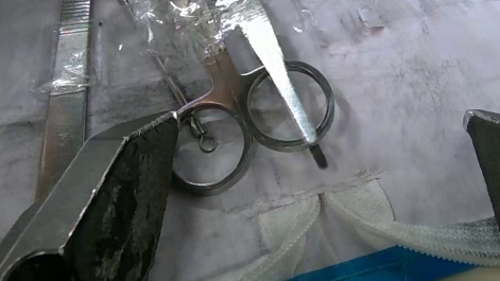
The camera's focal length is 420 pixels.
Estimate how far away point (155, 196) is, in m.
0.09
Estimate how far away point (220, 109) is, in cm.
10.8
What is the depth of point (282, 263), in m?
0.08
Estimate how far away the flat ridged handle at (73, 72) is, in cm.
11.7
